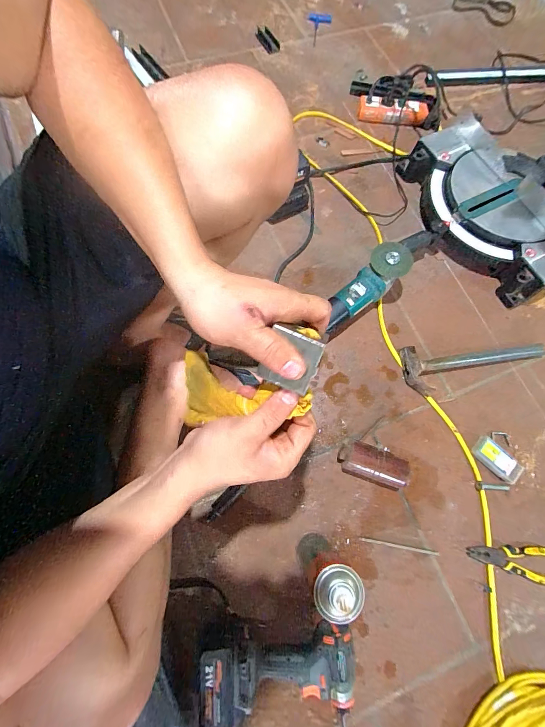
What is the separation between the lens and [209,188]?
0.311 meters

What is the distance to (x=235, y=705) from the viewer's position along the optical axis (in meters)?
0.427

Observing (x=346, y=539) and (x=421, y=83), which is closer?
(x=346, y=539)

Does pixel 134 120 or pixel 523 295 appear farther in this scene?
pixel 523 295

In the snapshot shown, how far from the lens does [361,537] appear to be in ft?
1.867

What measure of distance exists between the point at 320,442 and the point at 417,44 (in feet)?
4.631

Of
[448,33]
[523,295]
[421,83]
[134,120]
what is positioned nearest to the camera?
[134,120]

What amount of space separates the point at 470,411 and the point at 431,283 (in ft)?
1.032

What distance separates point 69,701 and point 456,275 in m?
0.977

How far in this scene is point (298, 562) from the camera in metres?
0.547

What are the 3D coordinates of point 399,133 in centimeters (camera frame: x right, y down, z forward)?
(37.2, -67.2, 91.1)

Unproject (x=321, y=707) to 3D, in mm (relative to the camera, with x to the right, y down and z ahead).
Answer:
(77, 547, 480)

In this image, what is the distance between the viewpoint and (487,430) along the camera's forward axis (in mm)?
641

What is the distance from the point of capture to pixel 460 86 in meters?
0.980

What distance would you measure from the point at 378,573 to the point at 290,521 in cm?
18.3

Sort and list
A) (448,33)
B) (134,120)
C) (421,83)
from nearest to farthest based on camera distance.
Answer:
(134,120), (421,83), (448,33)

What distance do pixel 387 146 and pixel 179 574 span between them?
1150 mm

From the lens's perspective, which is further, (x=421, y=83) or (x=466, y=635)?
(x=421, y=83)

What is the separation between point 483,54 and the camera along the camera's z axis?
105.5 centimetres

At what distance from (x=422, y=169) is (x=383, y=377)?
57.8 centimetres

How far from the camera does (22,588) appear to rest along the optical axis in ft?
0.887

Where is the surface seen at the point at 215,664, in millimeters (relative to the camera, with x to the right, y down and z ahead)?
(-81, 430, 434)

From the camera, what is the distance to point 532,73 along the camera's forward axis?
1.017m
